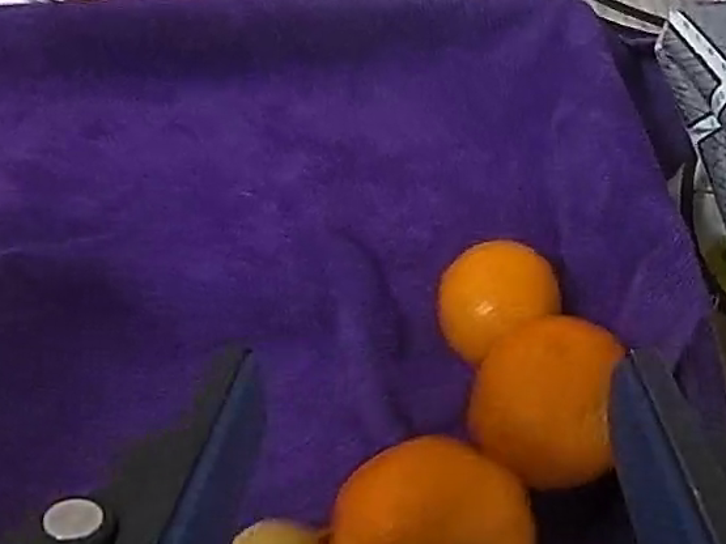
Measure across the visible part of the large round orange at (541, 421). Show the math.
True span ≈ 3.9 cm
Endpoints: (535, 488), (553, 316)
Apparent span = √((553 - 535)² + (488 - 316)²) = 173 px
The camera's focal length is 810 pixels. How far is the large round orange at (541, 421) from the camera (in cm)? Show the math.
Distance from the camera = focal length · true span / apparent span = 810 · 3.9 / 173 = 18.3 cm
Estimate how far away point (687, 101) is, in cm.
24.4
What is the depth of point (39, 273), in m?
0.222
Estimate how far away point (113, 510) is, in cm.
7.6
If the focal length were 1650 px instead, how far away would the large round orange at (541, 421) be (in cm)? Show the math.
Distance from the camera = focal length · true span / apparent span = 1650 · 3.9 / 173 = 37.2 cm
